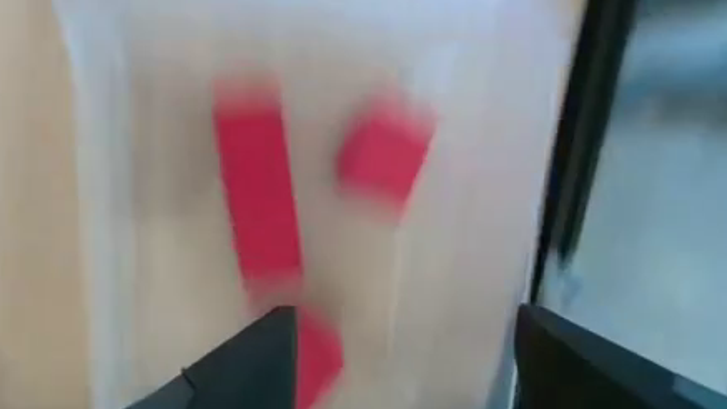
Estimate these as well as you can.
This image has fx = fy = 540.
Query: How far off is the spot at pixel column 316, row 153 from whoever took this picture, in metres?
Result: ~0.241 m.
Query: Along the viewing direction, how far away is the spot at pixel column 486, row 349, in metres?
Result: ~0.306 m.
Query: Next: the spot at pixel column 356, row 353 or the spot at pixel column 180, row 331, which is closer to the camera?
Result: The spot at pixel column 180, row 331.
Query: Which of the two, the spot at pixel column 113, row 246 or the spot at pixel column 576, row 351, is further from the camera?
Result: The spot at pixel column 113, row 246.
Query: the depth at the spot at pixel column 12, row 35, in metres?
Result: ~0.184 m.
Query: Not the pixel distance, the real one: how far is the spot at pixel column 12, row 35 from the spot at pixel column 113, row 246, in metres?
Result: ~0.083 m.
